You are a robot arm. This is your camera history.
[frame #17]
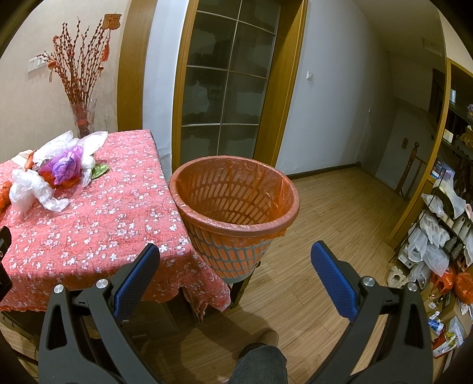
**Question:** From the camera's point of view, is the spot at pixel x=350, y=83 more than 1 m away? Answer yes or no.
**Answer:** Yes.

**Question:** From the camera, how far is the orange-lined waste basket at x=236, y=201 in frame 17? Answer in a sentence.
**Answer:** From the lens, the orange-lined waste basket at x=236, y=201 in frame 17 is about 0.556 m away.

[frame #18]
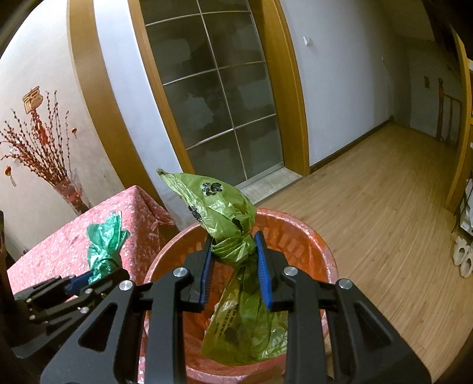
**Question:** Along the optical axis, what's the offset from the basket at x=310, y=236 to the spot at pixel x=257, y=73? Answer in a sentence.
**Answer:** Depth-wise, the spot at pixel x=257, y=73 exceeds the basket at x=310, y=236 by 1.176 m.

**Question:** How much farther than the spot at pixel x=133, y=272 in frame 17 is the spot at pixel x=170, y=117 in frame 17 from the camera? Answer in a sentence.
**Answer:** The spot at pixel x=170, y=117 in frame 17 is farther from the camera than the spot at pixel x=133, y=272 in frame 17 by 1.017 m.

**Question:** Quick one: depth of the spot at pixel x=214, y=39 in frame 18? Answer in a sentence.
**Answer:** Looking through the camera, the spot at pixel x=214, y=39 in frame 18 is about 1.109 m away.

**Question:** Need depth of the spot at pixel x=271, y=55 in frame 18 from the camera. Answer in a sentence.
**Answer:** The spot at pixel x=271, y=55 in frame 18 has a depth from the camera of 1.295 m.

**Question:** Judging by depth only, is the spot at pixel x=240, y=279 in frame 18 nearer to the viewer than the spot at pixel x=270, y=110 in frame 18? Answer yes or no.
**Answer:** Yes.

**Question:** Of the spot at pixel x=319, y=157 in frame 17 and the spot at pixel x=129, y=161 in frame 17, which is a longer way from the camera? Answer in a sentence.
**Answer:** When the spot at pixel x=319, y=157 in frame 17 and the spot at pixel x=129, y=161 in frame 17 are compared by camera distance, the farther is the spot at pixel x=319, y=157 in frame 17.

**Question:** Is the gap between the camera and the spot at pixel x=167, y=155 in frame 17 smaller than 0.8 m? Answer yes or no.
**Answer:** No.

